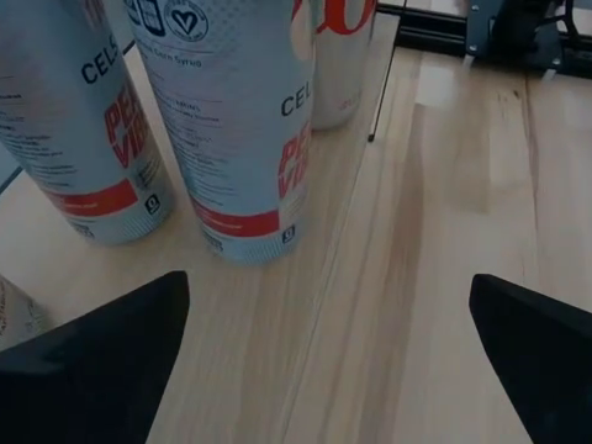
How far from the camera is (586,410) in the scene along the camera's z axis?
69 mm

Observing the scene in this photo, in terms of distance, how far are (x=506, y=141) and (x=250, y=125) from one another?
1.417 ft

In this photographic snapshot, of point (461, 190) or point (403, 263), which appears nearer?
point (403, 263)

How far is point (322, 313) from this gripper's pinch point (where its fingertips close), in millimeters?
244

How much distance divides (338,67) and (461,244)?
24.0 centimetres

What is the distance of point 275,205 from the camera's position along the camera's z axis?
16.6 cm

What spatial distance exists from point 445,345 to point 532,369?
26.9cm

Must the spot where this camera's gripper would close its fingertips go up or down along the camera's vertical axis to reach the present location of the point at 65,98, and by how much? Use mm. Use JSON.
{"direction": "up", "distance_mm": 63}

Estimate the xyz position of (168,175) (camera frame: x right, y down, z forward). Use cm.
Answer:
(-7.0, -2.5, 22.0)

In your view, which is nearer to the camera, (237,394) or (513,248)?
(237,394)

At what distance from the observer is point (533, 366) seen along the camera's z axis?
8.2 cm

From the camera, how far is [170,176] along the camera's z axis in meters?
0.239

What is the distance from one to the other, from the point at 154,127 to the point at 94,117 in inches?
4.56

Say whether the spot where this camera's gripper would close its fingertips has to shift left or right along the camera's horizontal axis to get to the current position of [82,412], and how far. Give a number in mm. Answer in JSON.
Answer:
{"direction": "left", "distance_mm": 46}

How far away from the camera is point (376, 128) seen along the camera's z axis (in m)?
0.474

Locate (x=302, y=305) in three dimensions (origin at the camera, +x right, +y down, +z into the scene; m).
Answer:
(0.003, 0.041, 0.194)

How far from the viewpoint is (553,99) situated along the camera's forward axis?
0.506 m

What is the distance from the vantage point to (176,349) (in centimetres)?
9.8

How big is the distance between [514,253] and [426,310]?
0.112 meters

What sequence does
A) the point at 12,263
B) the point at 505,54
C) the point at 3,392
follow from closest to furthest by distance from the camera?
the point at 3,392, the point at 12,263, the point at 505,54

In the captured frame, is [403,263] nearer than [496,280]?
No

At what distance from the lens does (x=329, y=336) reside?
0.335 metres

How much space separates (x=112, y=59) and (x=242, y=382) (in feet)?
0.461

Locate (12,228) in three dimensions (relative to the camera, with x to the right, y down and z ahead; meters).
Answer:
(-0.153, 0.004, 0.218)

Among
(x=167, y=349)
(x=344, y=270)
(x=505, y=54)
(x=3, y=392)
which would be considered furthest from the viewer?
(x=505, y=54)

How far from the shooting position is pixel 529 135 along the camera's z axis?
1.542 ft

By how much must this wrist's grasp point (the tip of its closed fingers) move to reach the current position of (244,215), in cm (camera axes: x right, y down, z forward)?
(-3.4, -2.3, 5.6)
